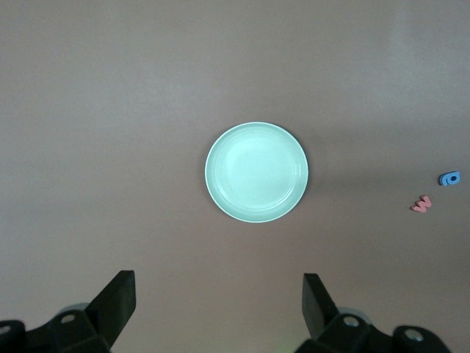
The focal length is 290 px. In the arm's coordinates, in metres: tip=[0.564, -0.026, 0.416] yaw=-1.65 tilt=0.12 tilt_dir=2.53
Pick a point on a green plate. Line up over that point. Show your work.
Green plate: pixel (257, 167)
Spot straight below the gripper: (244, 171)
Error right in the picture ~ 0.026 m
Error up in the picture ~ 0.008 m
Picture right, in the arm's axes = (cos(yaw), sin(yaw)) = (cos(-1.65), sin(-1.65)) = (-0.079, -0.997)
Picture up, in the arm's axes = (-sin(yaw), cos(yaw)) = (0.997, -0.079)
Move = error right * picture right + error up * picture up = 0.026 * (-0.079, -0.997) + 0.008 * (0.997, -0.079) = (0.006, -0.027) m
Target = tip + move = (0.564, -0.026) + (0.006, -0.027) = (0.570, -0.053) m
Distance to move = sqrt(0.006**2 + (-0.027)**2) = 0.028 m
Lined up to begin with (within 0.02 m)? 0.028 >= 0.02, so no
